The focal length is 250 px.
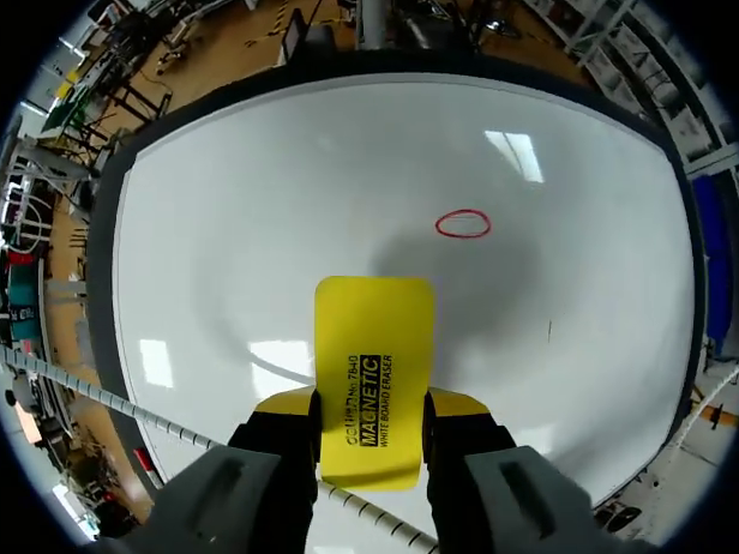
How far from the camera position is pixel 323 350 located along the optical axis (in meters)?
0.09

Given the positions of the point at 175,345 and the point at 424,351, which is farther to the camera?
the point at 175,345

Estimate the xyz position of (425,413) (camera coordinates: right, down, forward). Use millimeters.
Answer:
(22, 53, 87)

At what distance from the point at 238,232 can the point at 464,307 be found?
18.1 centimetres

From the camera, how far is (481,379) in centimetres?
16.4

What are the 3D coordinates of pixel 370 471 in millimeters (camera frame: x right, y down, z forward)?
(0, 84, 86)

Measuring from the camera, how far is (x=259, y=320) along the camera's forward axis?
175 mm

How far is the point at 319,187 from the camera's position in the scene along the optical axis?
17.8cm

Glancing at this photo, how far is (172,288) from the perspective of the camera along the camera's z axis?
0.18 meters

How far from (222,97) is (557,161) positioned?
0.35 metres

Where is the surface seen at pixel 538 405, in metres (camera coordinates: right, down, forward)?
(0.144, 0.110, 0.160)

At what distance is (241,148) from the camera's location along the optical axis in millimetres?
184

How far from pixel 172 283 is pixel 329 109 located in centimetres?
20.9

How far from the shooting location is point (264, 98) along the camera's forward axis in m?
0.19

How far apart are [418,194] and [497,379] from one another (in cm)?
15.1

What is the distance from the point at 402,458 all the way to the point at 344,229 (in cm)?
14.5

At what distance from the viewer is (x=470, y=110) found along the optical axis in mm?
176

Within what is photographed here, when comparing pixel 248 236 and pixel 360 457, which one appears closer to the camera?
pixel 360 457

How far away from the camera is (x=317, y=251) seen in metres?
0.17

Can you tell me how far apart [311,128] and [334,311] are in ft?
0.55

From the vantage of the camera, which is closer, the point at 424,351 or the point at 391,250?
the point at 424,351
